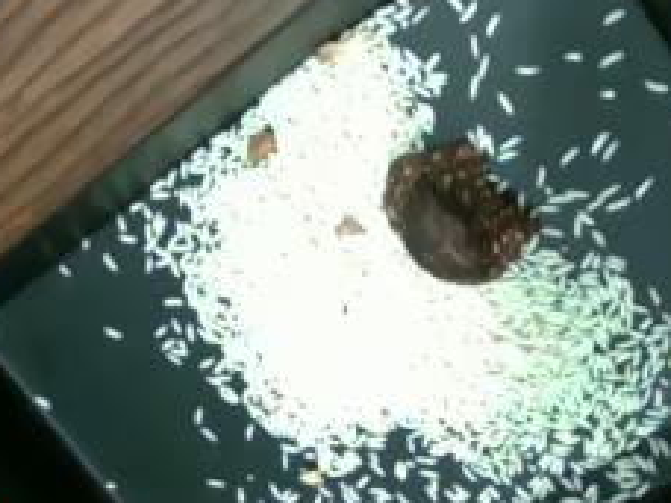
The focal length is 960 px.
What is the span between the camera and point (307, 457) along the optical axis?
0.32m

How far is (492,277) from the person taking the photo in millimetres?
270

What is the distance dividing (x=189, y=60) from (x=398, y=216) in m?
0.08

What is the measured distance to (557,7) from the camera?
24.9 centimetres

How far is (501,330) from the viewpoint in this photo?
0.930 feet

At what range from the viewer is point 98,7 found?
292 mm

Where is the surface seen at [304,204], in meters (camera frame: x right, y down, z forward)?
(-0.009, -0.014, 0.288)

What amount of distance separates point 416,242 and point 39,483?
0.17m

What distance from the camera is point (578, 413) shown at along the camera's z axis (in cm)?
28.8

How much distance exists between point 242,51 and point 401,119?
52 millimetres

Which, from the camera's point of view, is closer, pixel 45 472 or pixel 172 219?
pixel 172 219

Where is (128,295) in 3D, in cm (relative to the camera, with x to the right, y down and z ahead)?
(-6.9, 1.5, 32.2)

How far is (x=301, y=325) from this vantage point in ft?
1.00

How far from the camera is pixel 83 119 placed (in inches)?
12.08

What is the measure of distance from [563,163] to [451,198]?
0.112 ft

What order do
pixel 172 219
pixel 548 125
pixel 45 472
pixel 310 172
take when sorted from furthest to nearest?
pixel 45 472 > pixel 172 219 > pixel 310 172 > pixel 548 125

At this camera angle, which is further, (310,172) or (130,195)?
(130,195)

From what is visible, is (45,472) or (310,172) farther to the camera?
(45,472)

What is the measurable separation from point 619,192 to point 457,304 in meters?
0.06

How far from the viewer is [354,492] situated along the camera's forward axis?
32.3 centimetres

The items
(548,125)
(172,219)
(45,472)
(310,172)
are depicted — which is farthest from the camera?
(45,472)

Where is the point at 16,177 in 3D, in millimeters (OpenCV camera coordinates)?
(-106, -24, 322)

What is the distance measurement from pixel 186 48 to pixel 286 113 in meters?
0.04
